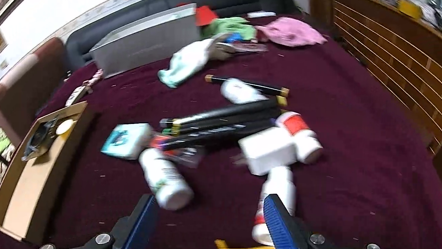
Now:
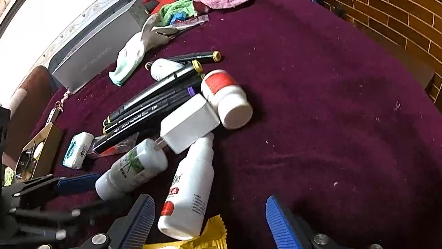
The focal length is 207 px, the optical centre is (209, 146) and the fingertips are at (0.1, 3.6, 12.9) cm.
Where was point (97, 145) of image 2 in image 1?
[165, 143]
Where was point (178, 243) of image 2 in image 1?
[266, 248]
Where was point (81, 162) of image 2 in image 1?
[138, 154]
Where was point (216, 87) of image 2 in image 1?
[296, 127]
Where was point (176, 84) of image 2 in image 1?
[259, 111]
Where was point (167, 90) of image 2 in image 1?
[247, 114]
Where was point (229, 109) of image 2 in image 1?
[309, 149]
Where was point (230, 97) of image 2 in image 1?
[308, 139]
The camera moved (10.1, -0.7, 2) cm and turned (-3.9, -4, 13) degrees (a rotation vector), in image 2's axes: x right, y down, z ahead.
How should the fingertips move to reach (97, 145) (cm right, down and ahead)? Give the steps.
Same point in image 1: (165, 143)
Lens distortion: too large to triangulate
Estimated depth ~ 22.5 cm
Right of the camera ~ -13.5 cm
Down from the camera ~ -0.1 cm
From the fingertips = (right, down, depth) - fingertips = (-13.5, -0.1, 22.5) - (0.1, 3.6, 12.9) = (-13.6, -3.7, 9.6) cm
Between the fingers? no
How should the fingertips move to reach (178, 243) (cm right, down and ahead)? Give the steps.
Same point in image 1: (266, 248)
Lens distortion: too large to triangulate
Estimated depth ~ 12.1 cm
Right of the camera ~ -2.0 cm
Down from the camera ~ 6.2 cm
From the fingertips = (right, down, depth) - fingertips = (-2.0, 6.2, 12.1) - (0.1, 3.6, 12.9) = (-2.1, 2.6, -0.8) cm
Between the fingers? no
